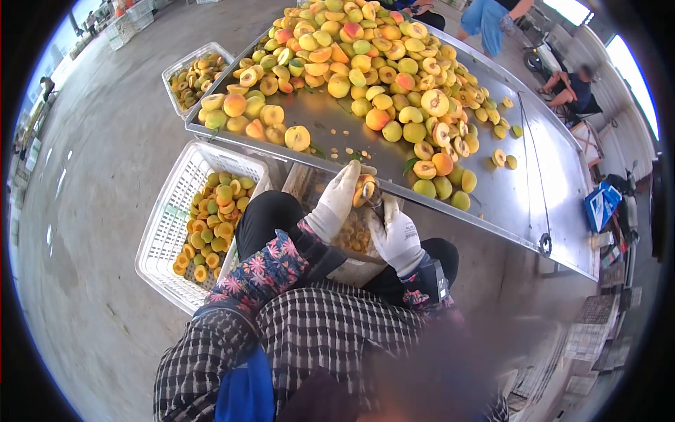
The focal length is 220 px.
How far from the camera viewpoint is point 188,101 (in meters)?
0.73

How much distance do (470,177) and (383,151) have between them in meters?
0.25

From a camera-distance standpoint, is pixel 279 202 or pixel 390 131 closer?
pixel 279 202

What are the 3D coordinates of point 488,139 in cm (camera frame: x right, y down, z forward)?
(57.3, -25.9, 64.4)

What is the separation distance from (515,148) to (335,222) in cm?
85.5

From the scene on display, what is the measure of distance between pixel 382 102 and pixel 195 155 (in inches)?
26.64

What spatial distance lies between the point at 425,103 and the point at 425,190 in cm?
24.9

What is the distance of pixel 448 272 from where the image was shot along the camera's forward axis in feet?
1.44

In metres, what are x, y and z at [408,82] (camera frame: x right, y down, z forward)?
(0.204, -0.359, 0.520)

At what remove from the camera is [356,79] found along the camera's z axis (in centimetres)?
52.9

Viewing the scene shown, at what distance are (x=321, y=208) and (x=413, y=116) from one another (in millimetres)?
374

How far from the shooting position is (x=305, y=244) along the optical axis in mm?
327

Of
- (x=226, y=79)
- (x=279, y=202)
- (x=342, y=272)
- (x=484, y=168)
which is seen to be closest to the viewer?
(x=279, y=202)

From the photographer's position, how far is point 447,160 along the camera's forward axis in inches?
19.99

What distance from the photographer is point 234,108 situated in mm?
445

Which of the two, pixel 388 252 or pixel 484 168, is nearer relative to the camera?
pixel 388 252

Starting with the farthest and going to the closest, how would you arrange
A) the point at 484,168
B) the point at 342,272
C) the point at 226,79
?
the point at 342,272, the point at 484,168, the point at 226,79

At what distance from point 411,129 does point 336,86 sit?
9.54 inches

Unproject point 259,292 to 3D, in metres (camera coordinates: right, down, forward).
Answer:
(-0.120, 0.132, 0.305)

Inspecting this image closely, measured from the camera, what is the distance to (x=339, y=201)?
331 mm

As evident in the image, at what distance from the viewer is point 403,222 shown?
1.130 feet

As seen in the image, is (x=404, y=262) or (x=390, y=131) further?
(x=390, y=131)

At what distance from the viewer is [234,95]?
43.6 centimetres
